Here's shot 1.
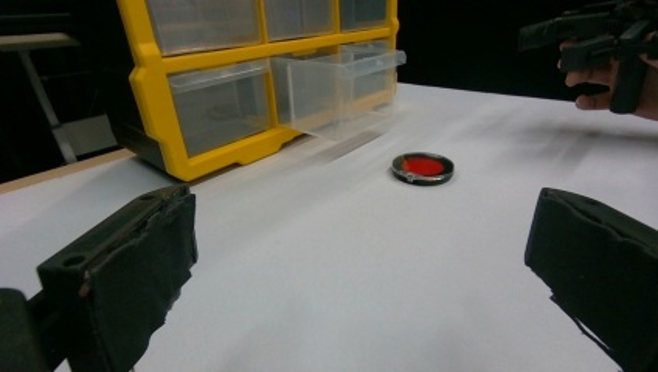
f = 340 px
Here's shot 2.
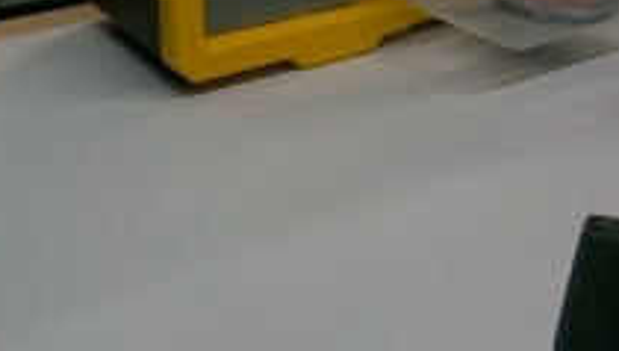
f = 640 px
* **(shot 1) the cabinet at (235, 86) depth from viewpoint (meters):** 0.350
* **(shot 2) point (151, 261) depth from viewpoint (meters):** 0.221
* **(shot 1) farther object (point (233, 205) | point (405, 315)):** point (233, 205)
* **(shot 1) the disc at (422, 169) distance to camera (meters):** 0.332
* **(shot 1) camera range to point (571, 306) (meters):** 0.078
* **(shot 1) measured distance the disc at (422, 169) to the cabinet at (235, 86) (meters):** 0.210
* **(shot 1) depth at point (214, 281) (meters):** 0.218
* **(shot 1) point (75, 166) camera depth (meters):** 0.411
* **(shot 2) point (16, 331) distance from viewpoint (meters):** 0.186
